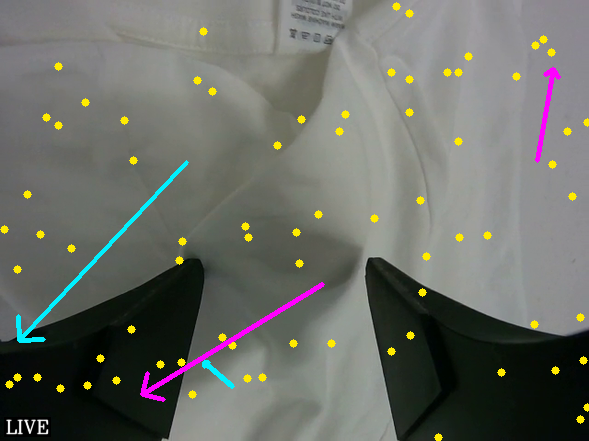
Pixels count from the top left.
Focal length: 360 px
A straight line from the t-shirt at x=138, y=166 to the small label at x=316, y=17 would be 8.7 centimetres long.
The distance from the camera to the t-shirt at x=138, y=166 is 13.2 centimetres.
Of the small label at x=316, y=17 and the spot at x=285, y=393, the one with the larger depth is the spot at x=285, y=393.
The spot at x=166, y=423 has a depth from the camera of 10.9 centimetres.
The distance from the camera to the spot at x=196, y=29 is 12.4 centimetres.
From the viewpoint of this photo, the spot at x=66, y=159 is 12.2 centimetres away.
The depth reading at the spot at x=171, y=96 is 12.9 centimetres.
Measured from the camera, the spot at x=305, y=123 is 14.5 centimetres away.
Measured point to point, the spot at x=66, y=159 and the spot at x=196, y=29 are 6.3 centimetres apart.
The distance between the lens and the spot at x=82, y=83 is 11.6 centimetres.
